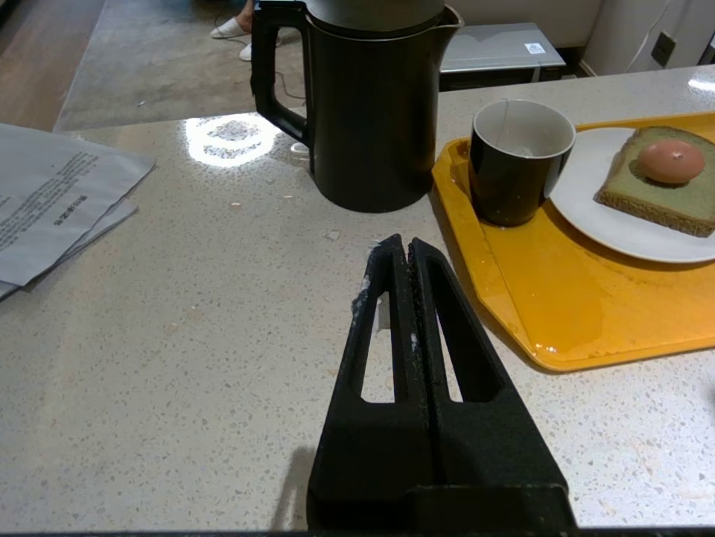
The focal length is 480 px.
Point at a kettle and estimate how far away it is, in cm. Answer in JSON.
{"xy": [372, 104], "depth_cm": 40.8}
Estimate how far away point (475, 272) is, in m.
0.41
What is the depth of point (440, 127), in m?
0.59
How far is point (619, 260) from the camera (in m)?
0.46
